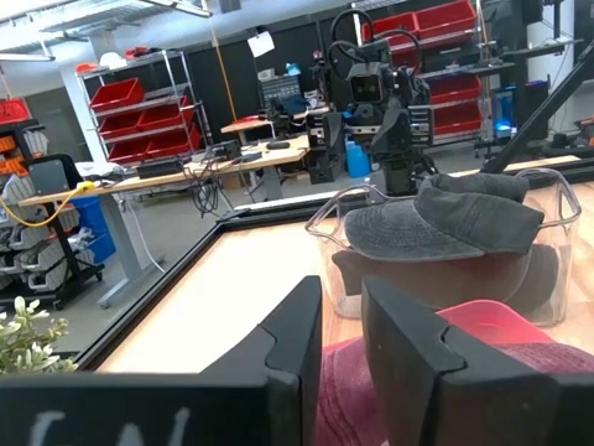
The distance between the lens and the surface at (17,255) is 288 centimetres.
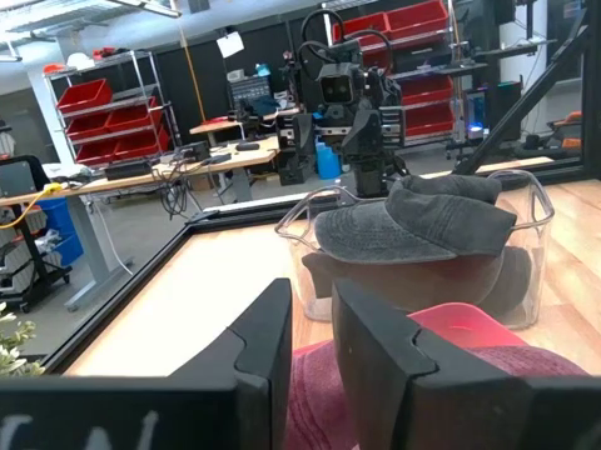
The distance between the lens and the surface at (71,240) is 328 centimetres.
